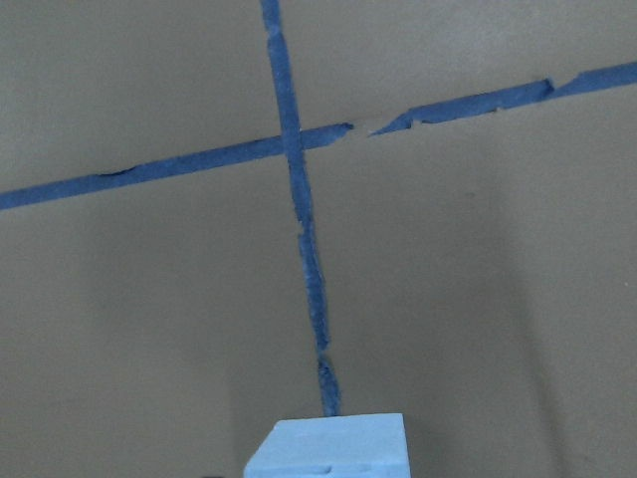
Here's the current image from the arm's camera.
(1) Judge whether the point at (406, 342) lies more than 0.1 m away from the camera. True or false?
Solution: true
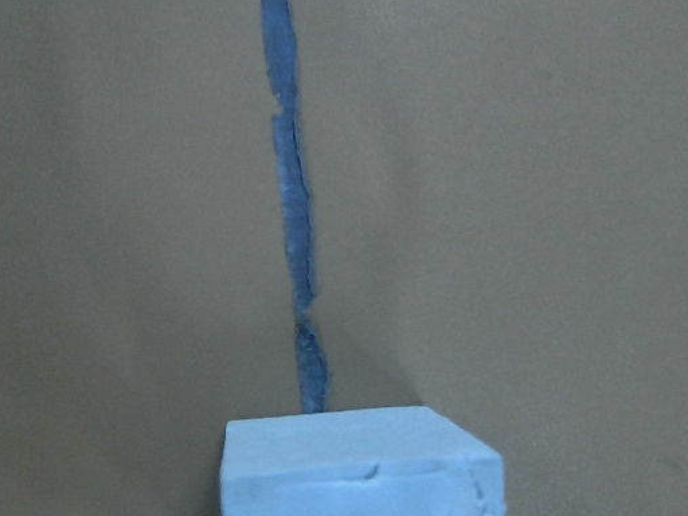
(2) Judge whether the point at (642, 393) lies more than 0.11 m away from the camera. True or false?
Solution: true
